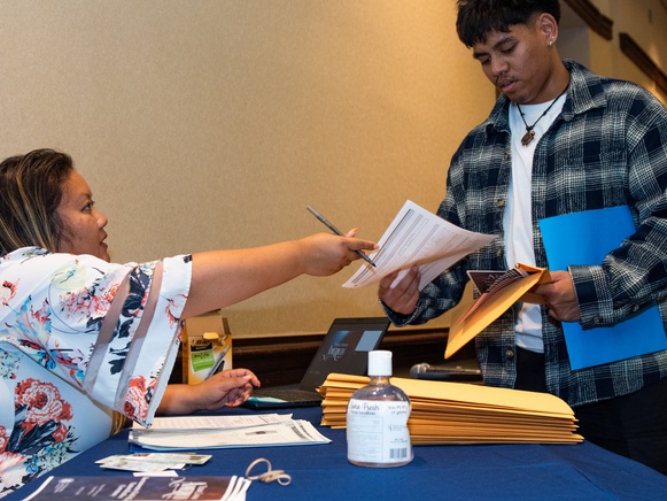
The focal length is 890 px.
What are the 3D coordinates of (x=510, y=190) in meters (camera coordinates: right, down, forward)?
(0.38, -0.13, 1.93)

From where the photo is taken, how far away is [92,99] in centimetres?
224

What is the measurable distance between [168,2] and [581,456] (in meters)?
1.81

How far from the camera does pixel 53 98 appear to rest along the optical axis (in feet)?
7.00

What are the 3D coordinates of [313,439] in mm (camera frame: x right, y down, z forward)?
(-31, 295, 1392)

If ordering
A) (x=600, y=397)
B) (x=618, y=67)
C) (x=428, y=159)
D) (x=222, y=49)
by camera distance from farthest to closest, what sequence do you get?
(x=618, y=67), (x=428, y=159), (x=222, y=49), (x=600, y=397)

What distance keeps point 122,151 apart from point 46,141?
26 centimetres

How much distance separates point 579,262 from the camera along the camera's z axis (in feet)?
5.71

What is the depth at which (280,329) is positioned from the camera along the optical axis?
3.00 meters

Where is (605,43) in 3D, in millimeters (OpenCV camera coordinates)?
(1916, -1459, 6302)

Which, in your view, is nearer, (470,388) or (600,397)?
(470,388)

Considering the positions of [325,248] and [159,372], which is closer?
[159,372]

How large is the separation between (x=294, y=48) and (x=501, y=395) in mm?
1903

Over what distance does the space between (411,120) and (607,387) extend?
2.26 metres

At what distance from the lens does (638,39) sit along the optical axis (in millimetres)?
7190

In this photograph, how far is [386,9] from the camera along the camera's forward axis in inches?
144

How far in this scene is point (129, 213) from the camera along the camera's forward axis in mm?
2346

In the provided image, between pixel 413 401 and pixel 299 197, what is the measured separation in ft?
5.93

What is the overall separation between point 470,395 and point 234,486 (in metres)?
0.47

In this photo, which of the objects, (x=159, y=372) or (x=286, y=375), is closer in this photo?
(x=159, y=372)

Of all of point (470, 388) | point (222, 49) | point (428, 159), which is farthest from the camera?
point (428, 159)

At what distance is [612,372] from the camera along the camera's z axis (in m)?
1.72

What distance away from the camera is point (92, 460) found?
4.20ft
